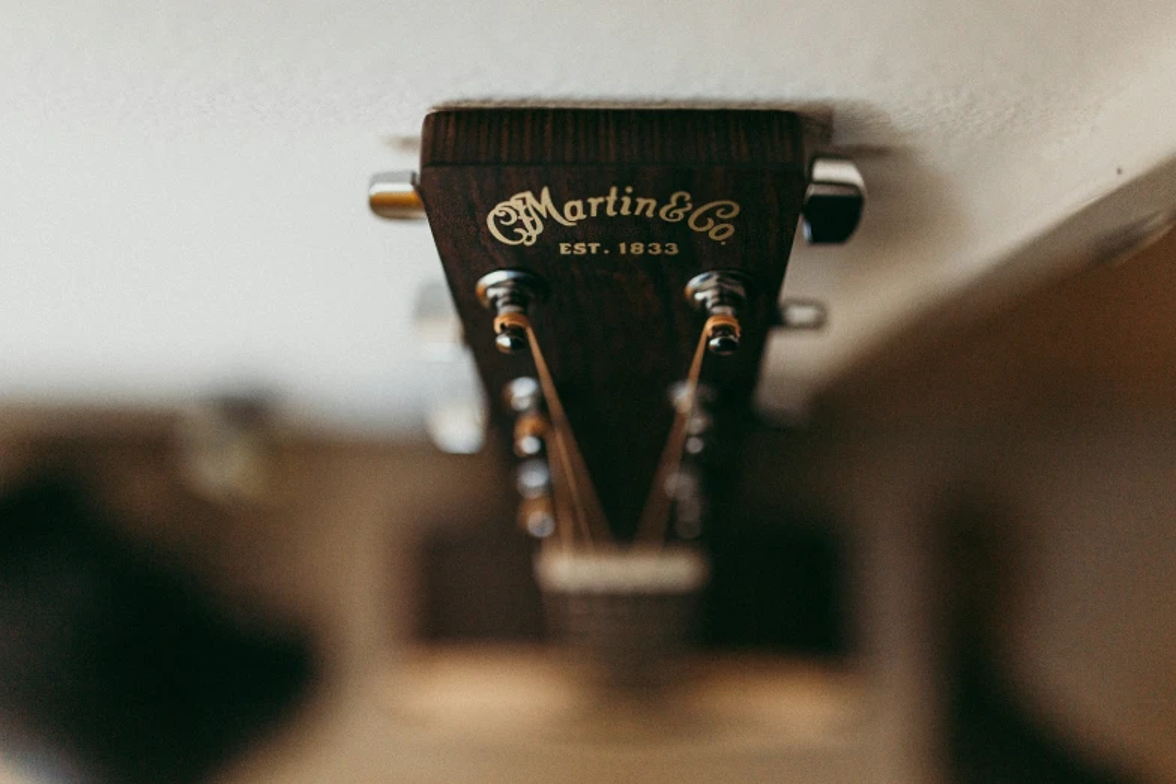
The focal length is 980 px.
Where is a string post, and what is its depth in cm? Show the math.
Location: (511, 305)
Opposite edges: (511, 269), (511, 353)
Apparent span = 353 − 269 = 84 px
Real span ≈ 1.8 cm
Depth = focal length × real span / apparent span = 980 × 1.8 / 84 = 21.0 cm
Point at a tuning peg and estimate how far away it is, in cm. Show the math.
Location: (832, 202)
Opposite edges: (825, 244), (840, 158)
Apparent span = √((840 − 825)² + (244 − 158)²) = 87 px
Real span ≈ 1.8 cm
Depth = focal length × real span / apparent span = 980 × 1.8 / 87 = 20.3 cm
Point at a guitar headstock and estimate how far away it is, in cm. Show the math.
Location: (618, 266)
Opposite edges: (609, 530), (624, 110)
Apparent span = √((624 − 609)² + (530 − 110)²) = 420 px
Real span ≈ 8.7 cm
Depth = focal length × real span / apparent span = 980 × 8.7 / 420 = 20.3 cm
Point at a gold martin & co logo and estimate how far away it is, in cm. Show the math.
Location: (613, 203)
Opposite edges: (487, 215), (736, 212)
Apparent span = √((736 − 487)² + (215 − 212)²) = 249 px
Real span ≈ 4.9 cm
Depth = focal length × real span / apparent span = 980 × 4.9 / 249 = 19.3 cm
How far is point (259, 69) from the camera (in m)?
0.189
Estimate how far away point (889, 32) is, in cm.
17.9
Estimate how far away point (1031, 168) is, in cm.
21.9
